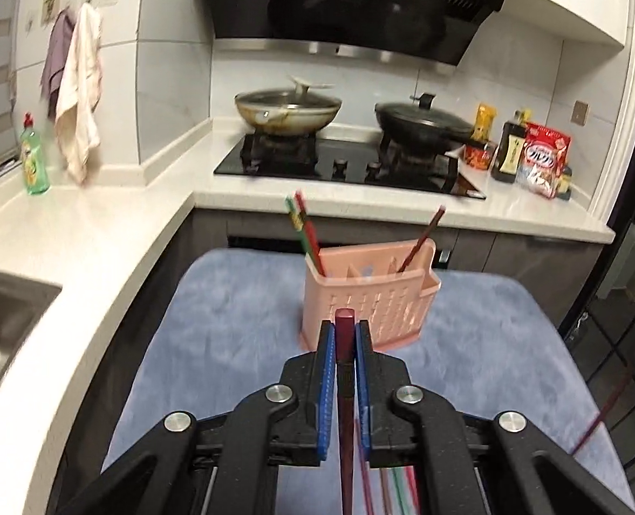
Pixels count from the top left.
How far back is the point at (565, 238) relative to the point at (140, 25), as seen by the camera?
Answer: 11.9 inches
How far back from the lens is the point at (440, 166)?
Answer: 39.2 inches
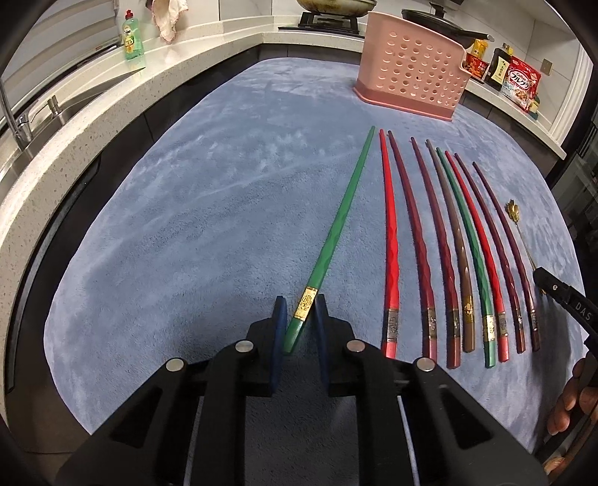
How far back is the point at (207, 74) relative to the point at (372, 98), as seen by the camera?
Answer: 2.2 inches
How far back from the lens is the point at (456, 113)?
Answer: 13.2 inches
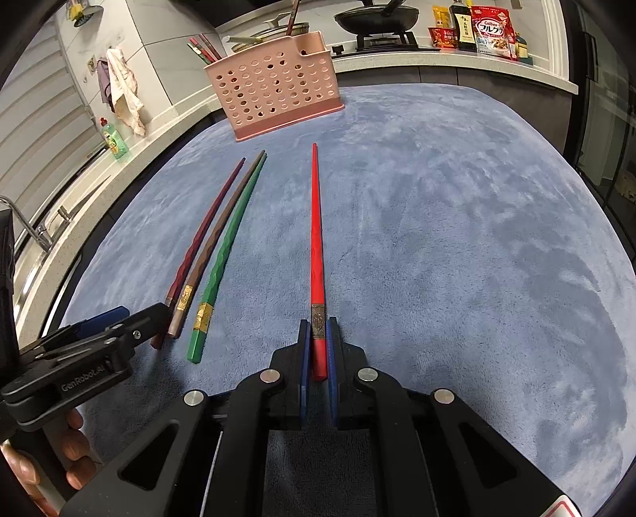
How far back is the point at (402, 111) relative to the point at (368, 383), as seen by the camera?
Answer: 8.3 inches
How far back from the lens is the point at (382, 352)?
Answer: 4.3 inches
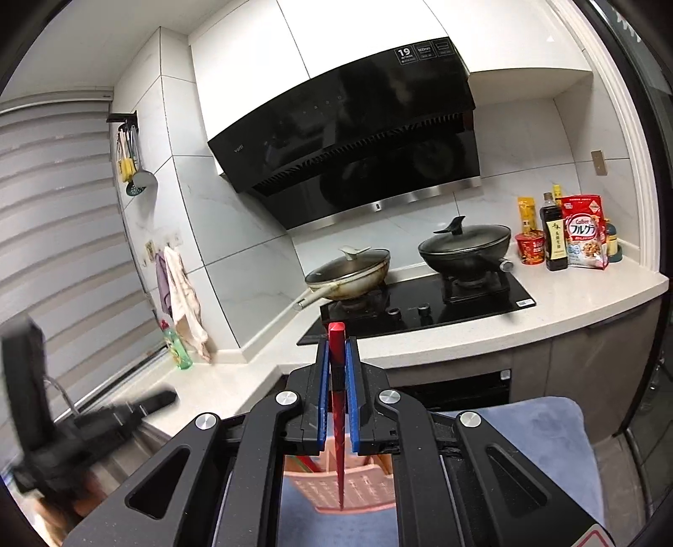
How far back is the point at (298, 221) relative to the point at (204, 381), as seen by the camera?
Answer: 14.6 inches
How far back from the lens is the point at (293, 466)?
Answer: 12.3 inches
